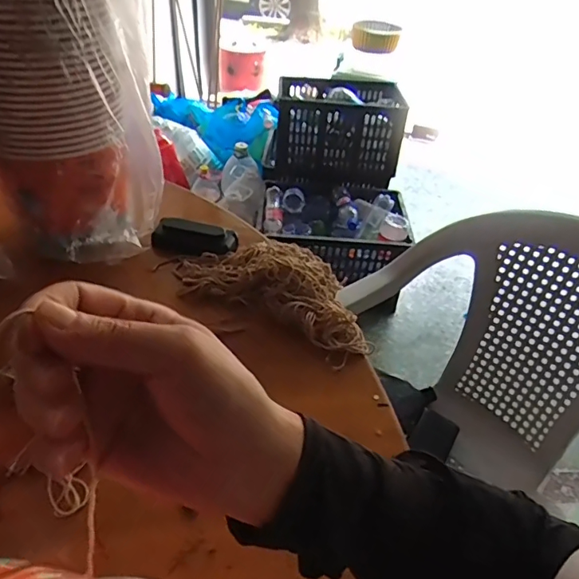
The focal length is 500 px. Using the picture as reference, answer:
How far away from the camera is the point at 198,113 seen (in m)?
2.372

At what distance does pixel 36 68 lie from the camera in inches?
18.29

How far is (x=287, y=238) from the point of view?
4.899ft

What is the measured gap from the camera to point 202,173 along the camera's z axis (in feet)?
5.473

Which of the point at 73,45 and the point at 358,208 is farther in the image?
the point at 358,208

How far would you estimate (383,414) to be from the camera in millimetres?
471

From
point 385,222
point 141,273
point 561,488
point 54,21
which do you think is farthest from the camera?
point 385,222

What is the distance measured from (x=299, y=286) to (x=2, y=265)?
0.336 metres

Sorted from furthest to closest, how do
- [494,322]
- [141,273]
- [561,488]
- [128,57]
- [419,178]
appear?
[419,178] > [561,488] > [494,322] > [141,273] > [128,57]

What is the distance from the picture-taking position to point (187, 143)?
2034mm

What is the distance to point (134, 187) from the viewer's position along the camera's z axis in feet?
2.113

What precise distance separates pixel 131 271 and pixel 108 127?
17.0 cm

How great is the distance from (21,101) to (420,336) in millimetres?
1388

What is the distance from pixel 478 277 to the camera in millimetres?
862

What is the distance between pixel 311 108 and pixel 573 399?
1.164 m

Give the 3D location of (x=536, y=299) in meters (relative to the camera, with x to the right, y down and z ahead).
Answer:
(0.403, 0.016, 0.810)

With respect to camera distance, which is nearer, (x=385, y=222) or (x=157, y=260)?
(x=157, y=260)

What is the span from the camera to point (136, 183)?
25.15 inches

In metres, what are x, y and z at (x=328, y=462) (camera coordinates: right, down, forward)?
(0.018, 0.082, 0.235)

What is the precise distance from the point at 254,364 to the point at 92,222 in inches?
10.42

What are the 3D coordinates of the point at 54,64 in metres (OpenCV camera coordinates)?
(-0.221, -0.212, 0.467)

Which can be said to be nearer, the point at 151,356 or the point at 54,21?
the point at 151,356

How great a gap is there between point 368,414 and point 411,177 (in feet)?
6.292
